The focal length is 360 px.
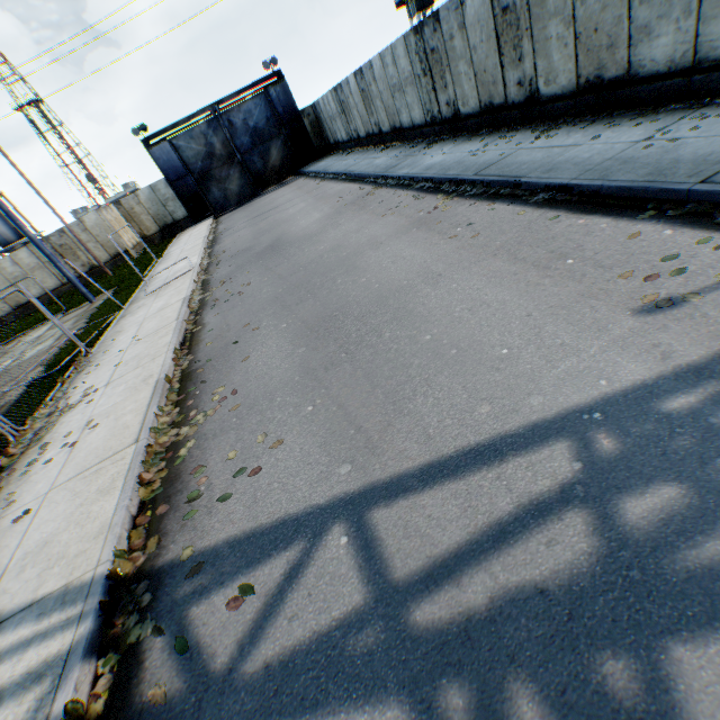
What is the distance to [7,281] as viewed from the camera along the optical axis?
77.5 feet

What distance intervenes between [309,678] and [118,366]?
7.94 m

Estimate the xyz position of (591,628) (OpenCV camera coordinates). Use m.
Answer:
(1.22, 1.42, 1.91)

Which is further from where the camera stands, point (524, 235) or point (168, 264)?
point (168, 264)

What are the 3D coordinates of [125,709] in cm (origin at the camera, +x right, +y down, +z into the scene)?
(-165, 246, 254)

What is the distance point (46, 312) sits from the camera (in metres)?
8.97

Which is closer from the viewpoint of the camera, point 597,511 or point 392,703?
point 392,703

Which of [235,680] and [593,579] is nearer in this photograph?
[593,579]

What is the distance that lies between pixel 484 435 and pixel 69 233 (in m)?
29.9

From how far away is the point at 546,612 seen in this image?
2027 mm

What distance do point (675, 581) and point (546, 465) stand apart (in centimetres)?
90

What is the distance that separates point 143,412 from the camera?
5688mm

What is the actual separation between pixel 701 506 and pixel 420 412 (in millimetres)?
2065

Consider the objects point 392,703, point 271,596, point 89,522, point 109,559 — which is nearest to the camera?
point 392,703

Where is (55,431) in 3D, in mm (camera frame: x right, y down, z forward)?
(-5541, 1301, 6555)

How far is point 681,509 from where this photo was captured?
7.03 feet

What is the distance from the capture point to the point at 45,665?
284 centimetres

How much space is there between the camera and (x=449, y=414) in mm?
3416

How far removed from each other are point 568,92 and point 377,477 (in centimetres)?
1005

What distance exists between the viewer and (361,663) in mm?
2191

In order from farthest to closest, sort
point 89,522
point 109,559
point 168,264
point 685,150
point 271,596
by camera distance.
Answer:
1. point 168,264
2. point 685,150
3. point 89,522
4. point 109,559
5. point 271,596

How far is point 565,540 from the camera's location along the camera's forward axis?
2.26m

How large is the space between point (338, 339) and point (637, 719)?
14.9ft
